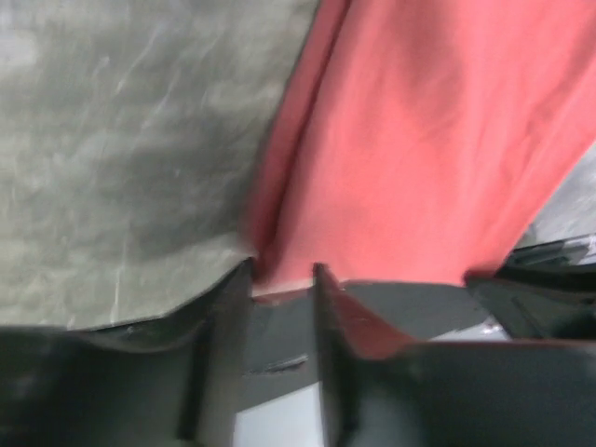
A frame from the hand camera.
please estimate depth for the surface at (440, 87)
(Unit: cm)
Approximately 15.9cm.
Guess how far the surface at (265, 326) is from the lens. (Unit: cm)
I'd estimate 22.8cm.
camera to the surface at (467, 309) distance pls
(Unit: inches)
Its depth is about 16.0in.
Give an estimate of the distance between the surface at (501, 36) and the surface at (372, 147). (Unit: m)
approx 0.075m
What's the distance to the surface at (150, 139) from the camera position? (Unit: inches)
The surface at (150, 139) sits about 4.9in away.
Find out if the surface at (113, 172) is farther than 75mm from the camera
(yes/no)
yes
